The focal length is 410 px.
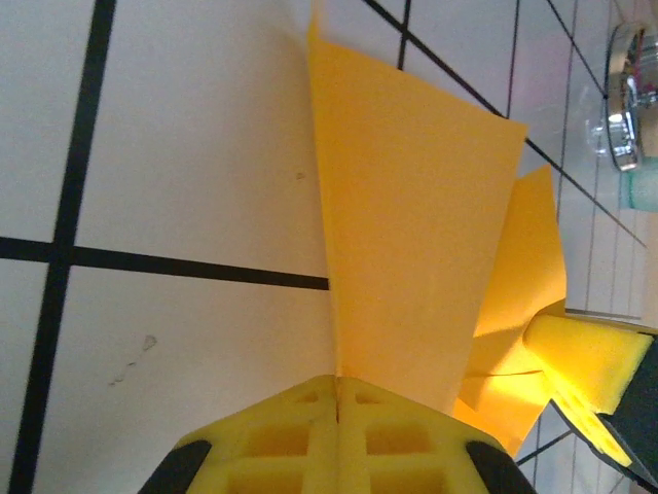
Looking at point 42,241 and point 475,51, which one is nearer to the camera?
point 42,241

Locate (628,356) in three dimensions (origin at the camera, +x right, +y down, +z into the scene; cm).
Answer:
(11.0, 3.9, 14.6)

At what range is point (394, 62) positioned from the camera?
153 mm

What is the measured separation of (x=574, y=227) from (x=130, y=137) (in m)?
0.335

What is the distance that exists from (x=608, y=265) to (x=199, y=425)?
0.442m

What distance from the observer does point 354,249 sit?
14.1 cm

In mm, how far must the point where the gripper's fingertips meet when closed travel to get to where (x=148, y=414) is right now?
43

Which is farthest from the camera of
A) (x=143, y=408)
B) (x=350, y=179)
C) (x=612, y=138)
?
(x=612, y=138)

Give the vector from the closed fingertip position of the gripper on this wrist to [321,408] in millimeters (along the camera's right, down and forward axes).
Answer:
(-2, -5, -19)

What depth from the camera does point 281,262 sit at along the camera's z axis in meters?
0.119

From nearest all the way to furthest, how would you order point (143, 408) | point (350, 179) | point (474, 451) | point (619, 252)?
point (474, 451), point (143, 408), point (350, 179), point (619, 252)

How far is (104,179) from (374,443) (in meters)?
0.076

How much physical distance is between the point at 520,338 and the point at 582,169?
23.1 cm

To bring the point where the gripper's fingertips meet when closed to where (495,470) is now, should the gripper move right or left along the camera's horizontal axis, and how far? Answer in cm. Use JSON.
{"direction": "right", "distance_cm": 2.2}

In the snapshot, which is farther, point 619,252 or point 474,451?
point 619,252

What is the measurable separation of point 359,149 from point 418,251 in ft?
0.158

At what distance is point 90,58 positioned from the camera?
0.083 metres

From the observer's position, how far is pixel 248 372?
0.113 meters

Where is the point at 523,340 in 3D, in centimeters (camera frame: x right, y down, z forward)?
(8.4, 3.9, 17.2)

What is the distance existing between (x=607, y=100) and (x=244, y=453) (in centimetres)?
45.2

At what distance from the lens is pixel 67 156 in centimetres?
8.1

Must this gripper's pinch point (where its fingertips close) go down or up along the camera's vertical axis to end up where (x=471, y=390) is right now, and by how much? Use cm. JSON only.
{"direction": "down", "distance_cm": 2.9}

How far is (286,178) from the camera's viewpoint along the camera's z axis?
0.392ft

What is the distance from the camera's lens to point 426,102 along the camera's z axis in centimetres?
16.4

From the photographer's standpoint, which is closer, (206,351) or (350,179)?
(206,351)

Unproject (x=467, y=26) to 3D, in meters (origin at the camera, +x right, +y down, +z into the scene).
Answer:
(0.066, -0.105, 0.191)

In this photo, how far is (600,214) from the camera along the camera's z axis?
381 millimetres
